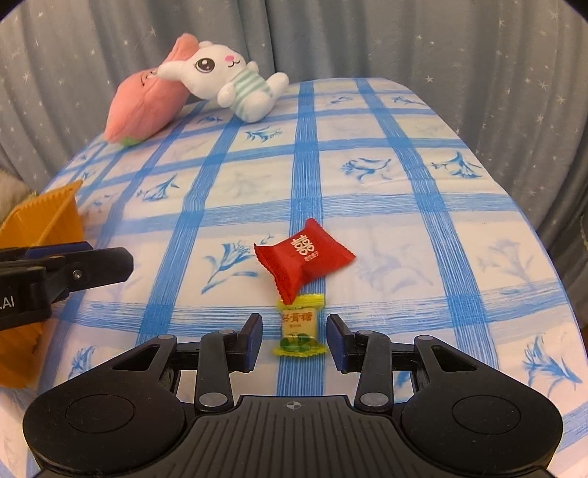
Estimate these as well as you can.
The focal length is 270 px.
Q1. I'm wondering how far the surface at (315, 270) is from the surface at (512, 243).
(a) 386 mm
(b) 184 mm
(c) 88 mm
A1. b

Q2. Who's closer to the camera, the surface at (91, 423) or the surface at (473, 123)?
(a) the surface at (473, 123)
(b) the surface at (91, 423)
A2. b

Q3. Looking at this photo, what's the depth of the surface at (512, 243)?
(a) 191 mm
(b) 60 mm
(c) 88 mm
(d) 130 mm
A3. a

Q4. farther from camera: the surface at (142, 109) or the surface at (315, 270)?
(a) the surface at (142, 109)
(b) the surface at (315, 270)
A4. a

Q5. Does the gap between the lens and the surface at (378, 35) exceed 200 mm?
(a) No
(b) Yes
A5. b

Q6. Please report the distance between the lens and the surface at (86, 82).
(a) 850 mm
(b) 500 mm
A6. b

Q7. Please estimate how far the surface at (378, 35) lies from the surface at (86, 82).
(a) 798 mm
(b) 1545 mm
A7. a

